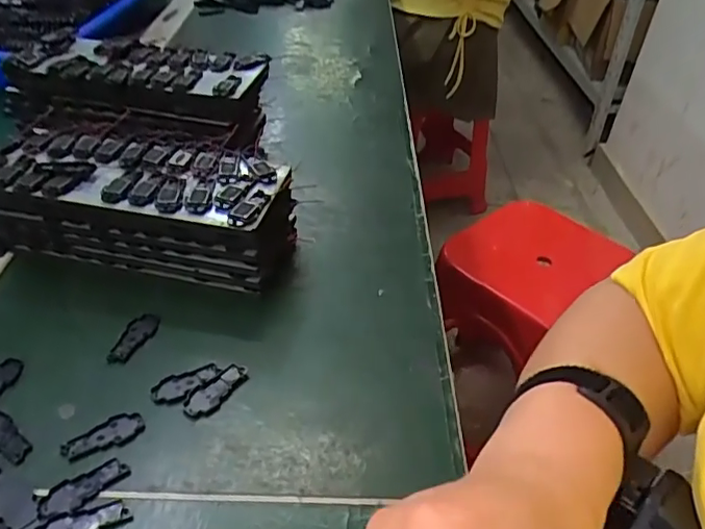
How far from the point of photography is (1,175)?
1.227 ft

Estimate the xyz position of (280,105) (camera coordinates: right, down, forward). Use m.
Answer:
(-0.077, -0.169, 0.620)

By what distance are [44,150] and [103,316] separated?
131 mm

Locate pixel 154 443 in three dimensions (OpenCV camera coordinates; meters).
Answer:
(-0.101, 0.091, 0.298)

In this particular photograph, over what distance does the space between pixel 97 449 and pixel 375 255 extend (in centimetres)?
22.0

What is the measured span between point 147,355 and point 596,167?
1.891m

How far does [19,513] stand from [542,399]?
0.800ft

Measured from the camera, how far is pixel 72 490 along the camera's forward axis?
275mm

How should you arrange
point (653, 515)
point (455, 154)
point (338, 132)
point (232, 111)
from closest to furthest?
point (653, 515) < point (232, 111) < point (338, 132) < point (455, 154)

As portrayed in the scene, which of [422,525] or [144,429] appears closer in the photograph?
[422,525]

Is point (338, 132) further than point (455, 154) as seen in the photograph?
No

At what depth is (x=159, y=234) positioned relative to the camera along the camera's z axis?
0.369 m

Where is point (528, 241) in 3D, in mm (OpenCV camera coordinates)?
(282, -38, 936)

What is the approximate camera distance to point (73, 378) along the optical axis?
33.1 cm

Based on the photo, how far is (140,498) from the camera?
0.905ft

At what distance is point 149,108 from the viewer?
0.472 m

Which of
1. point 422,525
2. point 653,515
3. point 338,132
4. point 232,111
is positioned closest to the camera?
point 422,525

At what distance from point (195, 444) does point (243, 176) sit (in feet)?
0.580

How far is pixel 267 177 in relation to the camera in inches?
15.31

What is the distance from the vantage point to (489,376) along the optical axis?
4.296ft

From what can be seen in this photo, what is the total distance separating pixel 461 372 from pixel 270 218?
1.033 metres

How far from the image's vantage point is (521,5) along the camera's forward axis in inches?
101.30

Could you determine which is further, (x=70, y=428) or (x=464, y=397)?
(x=464, y=397)
